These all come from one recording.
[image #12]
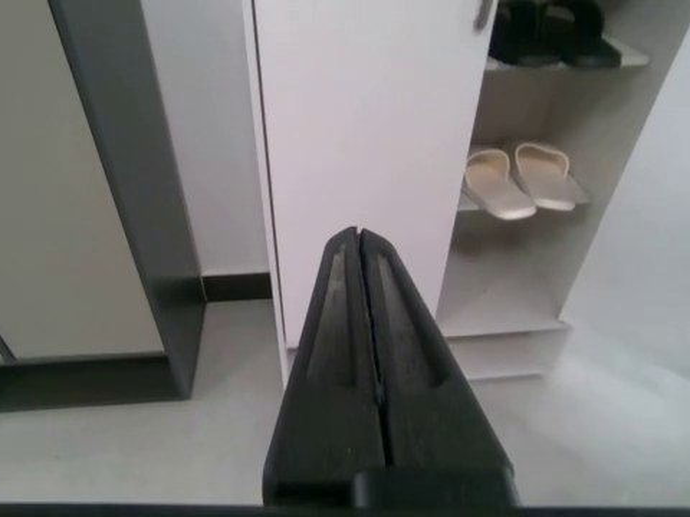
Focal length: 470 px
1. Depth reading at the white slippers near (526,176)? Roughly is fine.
I'd say 0.73 m.
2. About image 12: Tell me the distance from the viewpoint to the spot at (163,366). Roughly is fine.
It's roughly 0.82 m from the lens.
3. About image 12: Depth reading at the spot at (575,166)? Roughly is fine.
The camera is 0.74 m from the spot at (575,166).
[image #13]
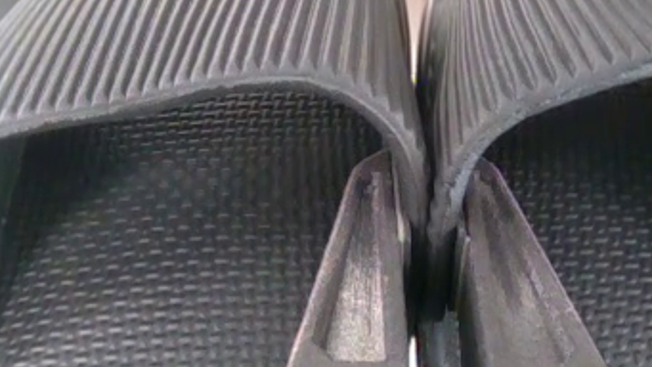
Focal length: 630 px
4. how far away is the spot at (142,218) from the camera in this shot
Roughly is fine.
Around 0.14 m.
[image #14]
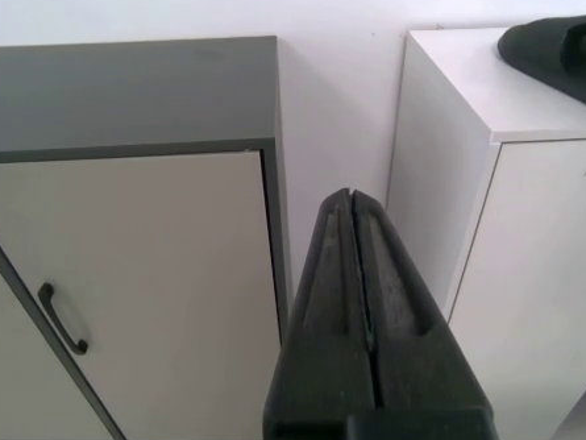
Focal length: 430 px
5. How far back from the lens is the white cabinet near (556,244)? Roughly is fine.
Estimated at 0.39 m.
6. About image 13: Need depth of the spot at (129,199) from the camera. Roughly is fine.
About 0.14 m from the camera.
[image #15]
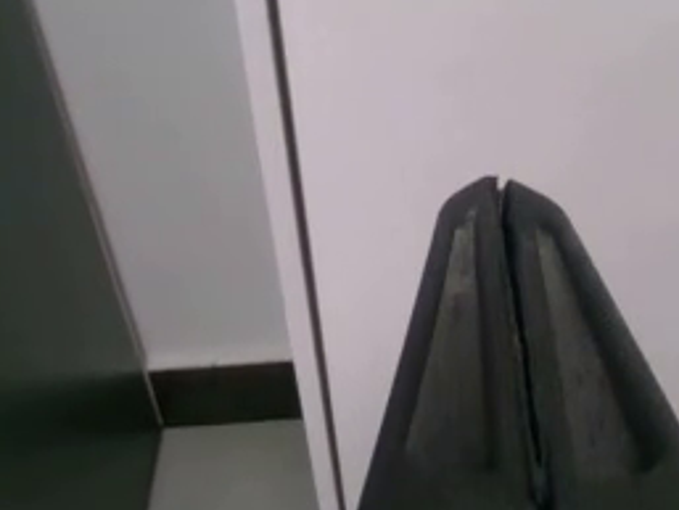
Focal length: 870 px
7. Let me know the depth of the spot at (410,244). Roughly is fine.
About 0.32 m.
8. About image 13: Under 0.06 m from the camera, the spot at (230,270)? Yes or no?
no
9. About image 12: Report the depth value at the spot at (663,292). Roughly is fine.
I'd say 0.67 m.
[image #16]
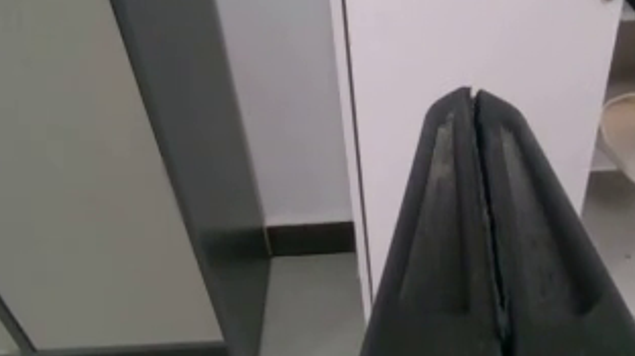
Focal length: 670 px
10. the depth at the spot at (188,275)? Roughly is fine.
The depth is 0.78 m.
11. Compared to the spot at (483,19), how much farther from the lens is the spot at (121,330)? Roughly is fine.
About 0.32 m further away.
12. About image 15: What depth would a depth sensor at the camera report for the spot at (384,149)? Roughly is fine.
Close to 0.29 m.
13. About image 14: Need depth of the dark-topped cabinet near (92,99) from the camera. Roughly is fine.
The depth is 0.39 m.
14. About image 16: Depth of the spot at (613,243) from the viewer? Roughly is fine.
About 0.90 m.
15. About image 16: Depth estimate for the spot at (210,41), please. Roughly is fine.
0.81 m.
